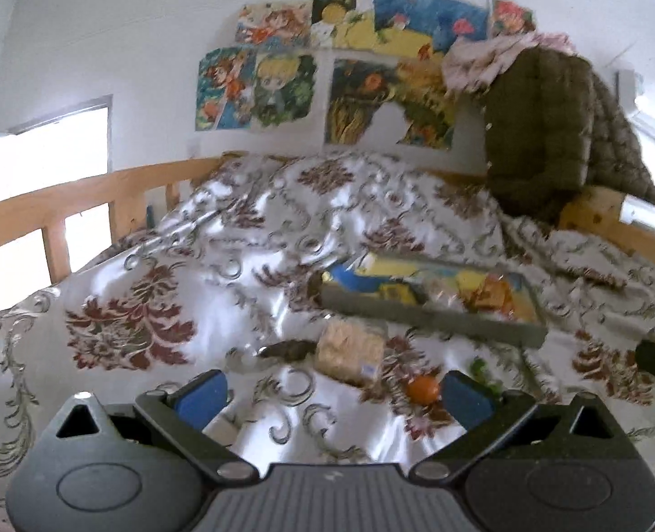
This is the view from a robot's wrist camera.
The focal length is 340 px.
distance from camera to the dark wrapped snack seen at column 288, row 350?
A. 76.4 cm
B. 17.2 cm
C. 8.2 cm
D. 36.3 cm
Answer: D
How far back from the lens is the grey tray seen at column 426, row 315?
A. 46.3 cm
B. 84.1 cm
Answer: A
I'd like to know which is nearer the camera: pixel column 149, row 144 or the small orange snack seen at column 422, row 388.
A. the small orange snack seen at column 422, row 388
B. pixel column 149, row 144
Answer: A
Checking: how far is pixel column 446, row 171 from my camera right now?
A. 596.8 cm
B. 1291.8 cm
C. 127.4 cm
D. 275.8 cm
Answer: C
